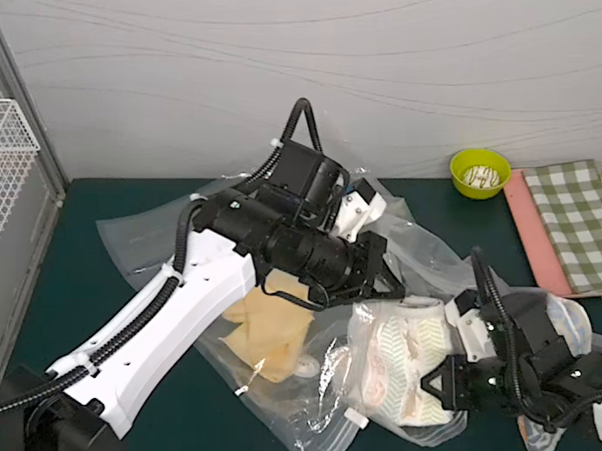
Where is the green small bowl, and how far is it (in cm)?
(476, 173), 120.9 cm
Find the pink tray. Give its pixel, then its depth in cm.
(543, 261), 112.4 cm
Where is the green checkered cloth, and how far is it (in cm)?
(600, 248), 112.8 cm
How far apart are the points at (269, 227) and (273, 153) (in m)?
0.11
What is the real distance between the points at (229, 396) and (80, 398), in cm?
37.2
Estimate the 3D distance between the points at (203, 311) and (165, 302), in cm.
3.2
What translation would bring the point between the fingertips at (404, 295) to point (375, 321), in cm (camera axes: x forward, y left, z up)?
-4.0, 3.7, -2.5
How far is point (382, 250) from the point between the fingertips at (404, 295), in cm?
9.6
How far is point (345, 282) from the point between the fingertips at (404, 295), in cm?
10.3
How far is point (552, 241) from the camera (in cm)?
114.1
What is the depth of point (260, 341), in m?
0.97
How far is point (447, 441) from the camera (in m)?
0.83
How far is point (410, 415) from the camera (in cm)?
84.2
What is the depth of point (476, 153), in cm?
123.1
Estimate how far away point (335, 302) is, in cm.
71.8
